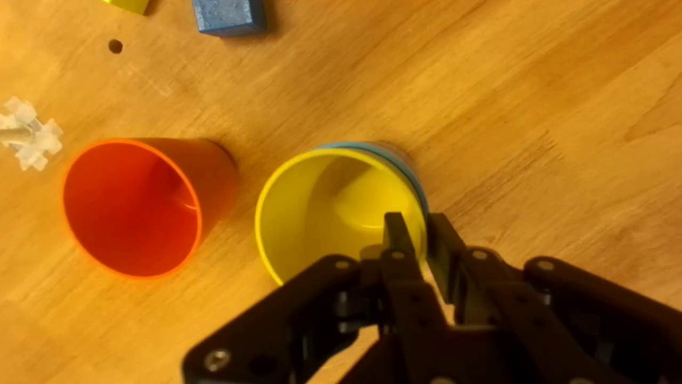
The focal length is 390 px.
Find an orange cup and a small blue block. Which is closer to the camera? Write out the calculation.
Orange cup: pixel (150, 187), depth ~ 27.4 cm
Small blue block: pixel (228, 17), depth ~ 22.5 cm
Depths: 22.5 < 27.4
Closer: small blue block
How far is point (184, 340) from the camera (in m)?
0.33
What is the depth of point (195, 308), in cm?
31.6
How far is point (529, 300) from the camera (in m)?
0.10
